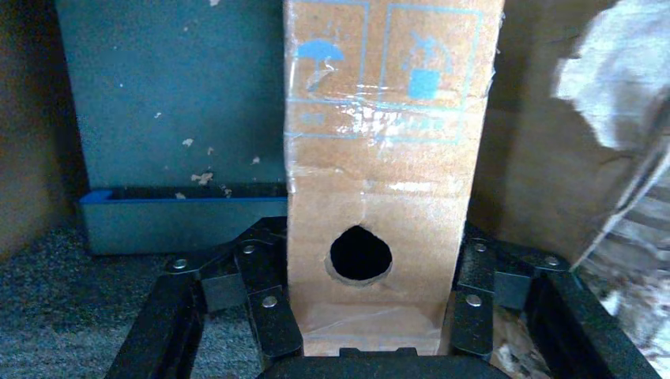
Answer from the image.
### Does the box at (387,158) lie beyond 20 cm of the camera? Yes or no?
No

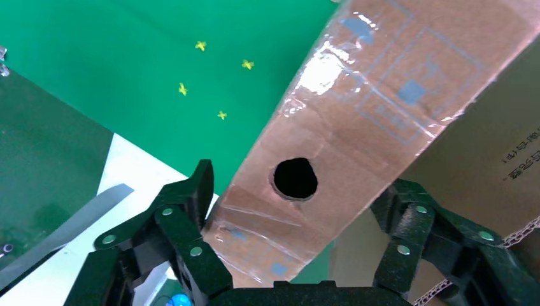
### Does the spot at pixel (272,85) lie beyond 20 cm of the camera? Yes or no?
Yes

